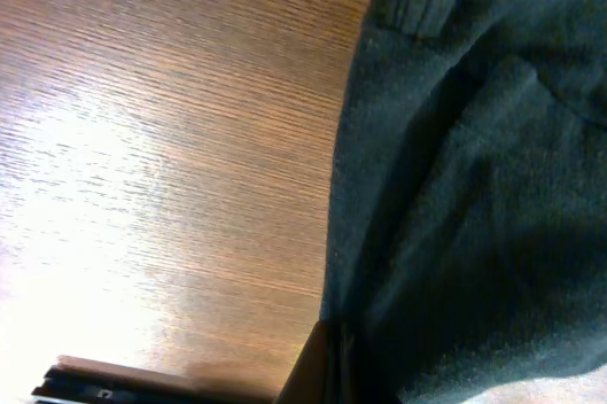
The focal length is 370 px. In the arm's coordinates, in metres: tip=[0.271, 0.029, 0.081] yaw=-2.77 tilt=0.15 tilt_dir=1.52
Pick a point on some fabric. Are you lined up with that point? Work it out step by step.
Fabric: at (518, 267)
Spot straight below the gripper: (352, 185)
Offset right in the picture ≈ 0.081 m
Offset up in the picture ≈ -0.045 m
Picture right, in the arm's axes = (cos(yaw), sin(yaw)) = (cos(-2.77), sin(-2.77)) = (-0.932, -0.363)
Picture up, in the arm's axes = (-sin(yaw), cos(yaw)) = (0.363, -0.932)
Move = offset right × picture right + offset up × picture up = 0.081 × (-0.932, -0.363) + (-0.045) × (0.363, -0.932) = (-0.092, 0.013) m
Goal = tip + move = (0.271, 0.029) + (-0.092, 0.013) = (0.179, 0.042) m
Distance to move = √((-0.092)² + 0.013²) = 0.093 m
Lined up (within 0.02 m)? 0.093 ≥ 0.02, so no
